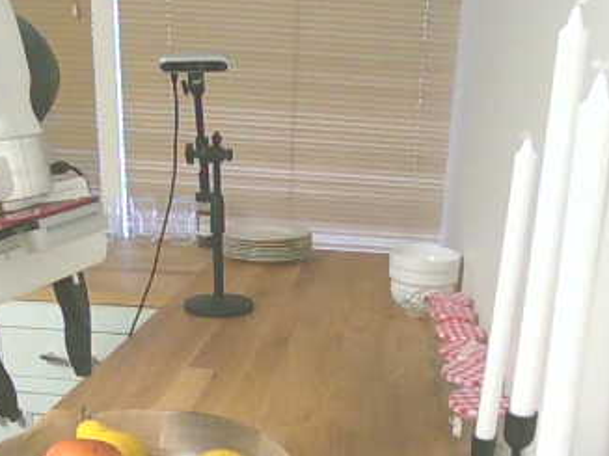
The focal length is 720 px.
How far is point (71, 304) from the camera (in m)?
0.65
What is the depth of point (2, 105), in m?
0.54
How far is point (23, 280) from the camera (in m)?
0.59
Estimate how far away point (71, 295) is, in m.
0.65
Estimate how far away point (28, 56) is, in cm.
63.3
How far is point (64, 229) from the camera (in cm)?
63.1
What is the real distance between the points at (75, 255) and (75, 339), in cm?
7.8
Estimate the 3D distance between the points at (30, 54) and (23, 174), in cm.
14.8
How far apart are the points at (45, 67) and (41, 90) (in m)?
0.02
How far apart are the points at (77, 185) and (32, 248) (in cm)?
7.9
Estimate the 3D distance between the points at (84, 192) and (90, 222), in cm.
2.7
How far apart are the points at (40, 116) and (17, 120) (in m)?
0.13
